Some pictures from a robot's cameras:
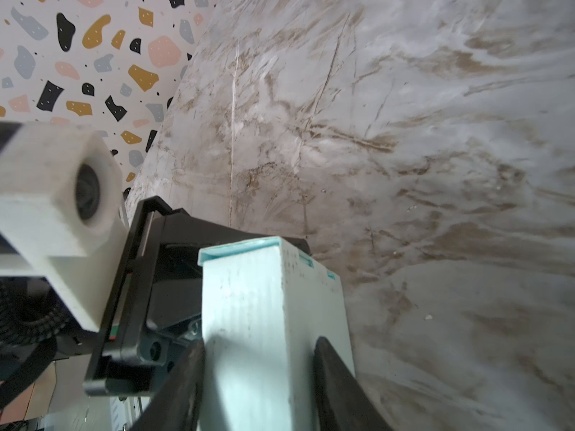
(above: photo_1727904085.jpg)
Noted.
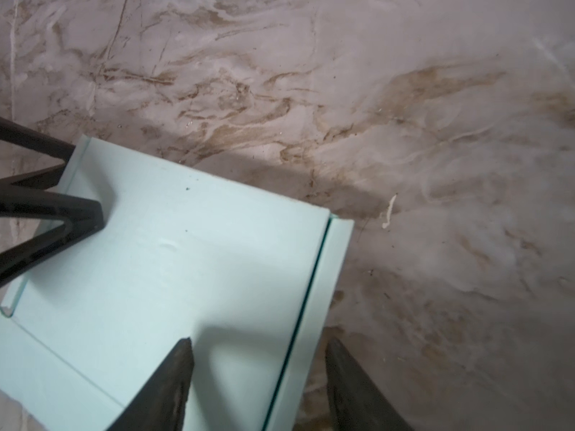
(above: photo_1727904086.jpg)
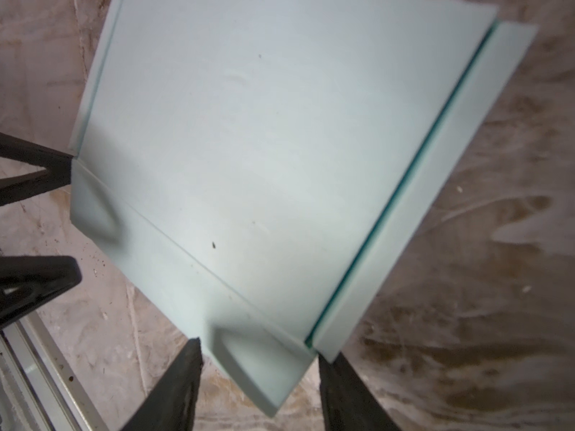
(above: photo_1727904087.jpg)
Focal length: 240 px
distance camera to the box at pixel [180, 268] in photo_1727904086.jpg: 101 millimetres
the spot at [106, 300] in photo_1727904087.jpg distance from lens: 165 millimetres
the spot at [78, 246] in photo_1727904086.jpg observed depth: 113 millimetres
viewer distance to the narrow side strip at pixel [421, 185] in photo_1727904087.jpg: 67 millimetres
